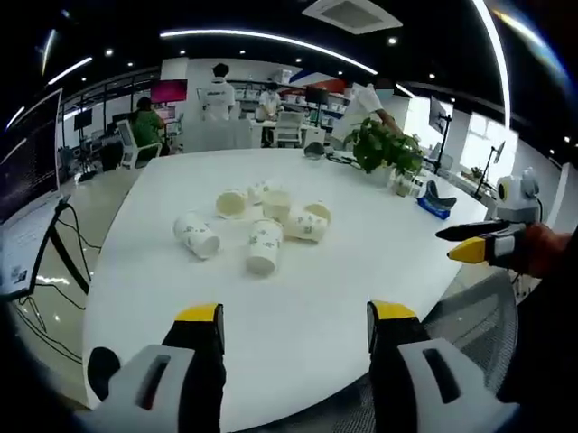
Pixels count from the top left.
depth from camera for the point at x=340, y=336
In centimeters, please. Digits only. 24.8
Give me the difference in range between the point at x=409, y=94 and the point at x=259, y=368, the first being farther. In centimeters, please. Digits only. 400.3
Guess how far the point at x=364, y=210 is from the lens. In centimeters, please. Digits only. 61.4
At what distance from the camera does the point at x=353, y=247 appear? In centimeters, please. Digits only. 44.1
